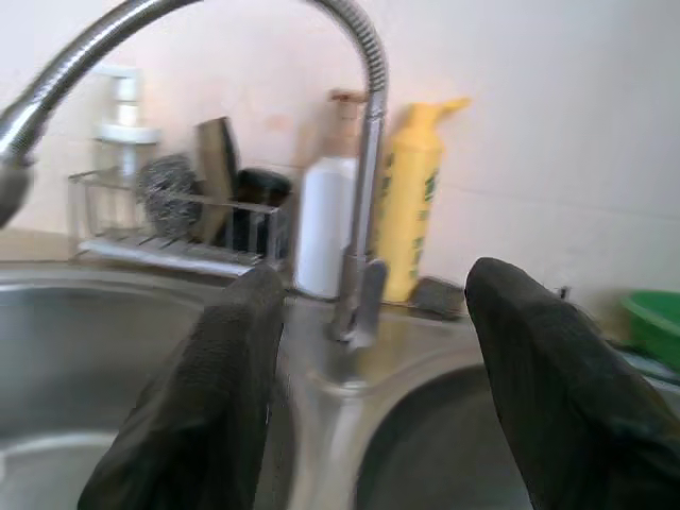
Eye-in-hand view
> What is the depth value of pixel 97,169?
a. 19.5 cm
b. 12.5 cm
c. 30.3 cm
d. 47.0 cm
d
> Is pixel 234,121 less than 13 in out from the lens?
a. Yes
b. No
b
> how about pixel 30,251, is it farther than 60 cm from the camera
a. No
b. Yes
a
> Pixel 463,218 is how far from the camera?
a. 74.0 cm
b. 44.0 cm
b
